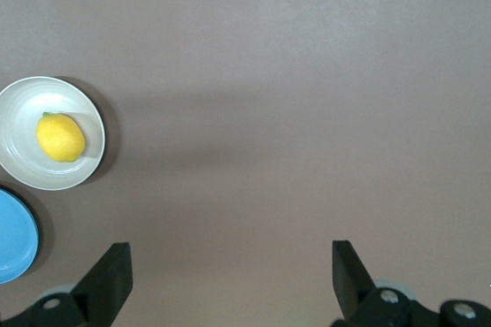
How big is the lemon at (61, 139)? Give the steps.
Physical span ≈ 7.9 cm
Endpoints: (38, 123), (81, 152)
Span in the image = sqrt((81 - 38)^2 + (152 - 123)^2) = 52 px
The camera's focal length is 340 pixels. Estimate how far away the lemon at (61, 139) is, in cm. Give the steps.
Distance = focal length * physical span / span in the image = 340 * 7.9 / 52 = 51.7 cm
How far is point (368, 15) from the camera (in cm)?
55.4
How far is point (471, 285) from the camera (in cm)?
64.9
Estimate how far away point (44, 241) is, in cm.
63.6
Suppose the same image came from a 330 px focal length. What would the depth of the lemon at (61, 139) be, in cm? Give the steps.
Distance = focal length * physical span / span in the image = 330 * 7.9 / 52 = 50.1 cm
